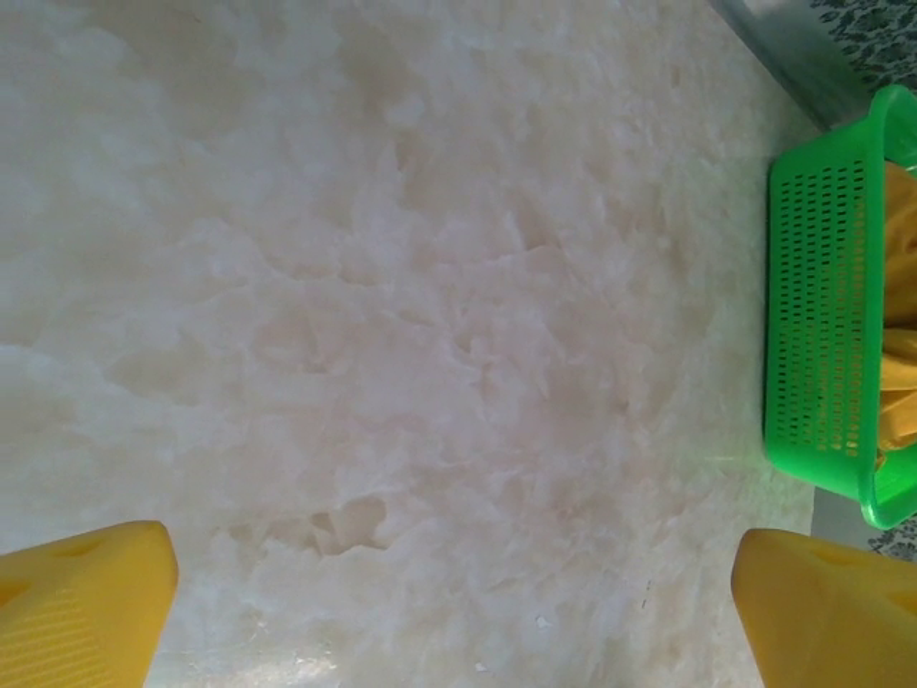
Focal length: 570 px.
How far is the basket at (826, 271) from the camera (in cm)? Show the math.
Physical size ≈ 30.8 cm
Edge pixels: (841, 129), (841, 493)
Apparent size = 493 - 129 = 364 px
Distance from the camera = focal length · physical size / apparent size = 570 · 30.8 / 364 = 48.2 cm
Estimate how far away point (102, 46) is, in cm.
20.1
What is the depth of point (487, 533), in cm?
32.2
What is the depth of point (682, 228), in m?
0.443
